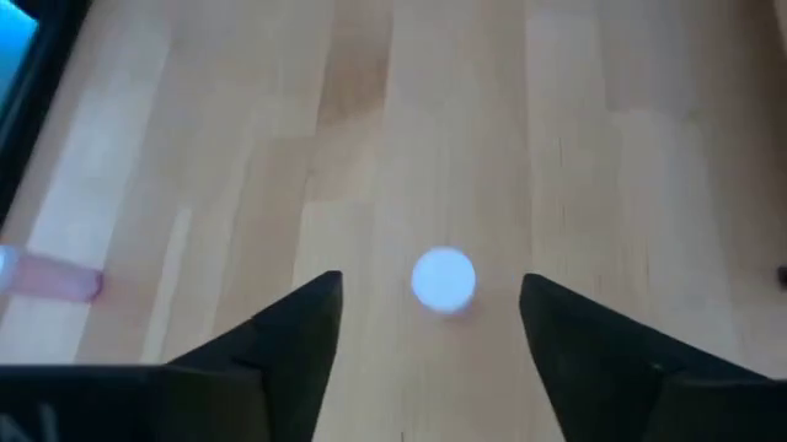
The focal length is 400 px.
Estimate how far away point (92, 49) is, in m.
0.35
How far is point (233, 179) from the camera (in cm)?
27.4
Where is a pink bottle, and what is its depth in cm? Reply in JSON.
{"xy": [37, 275], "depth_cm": 22.7}
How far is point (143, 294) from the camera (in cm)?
25.9
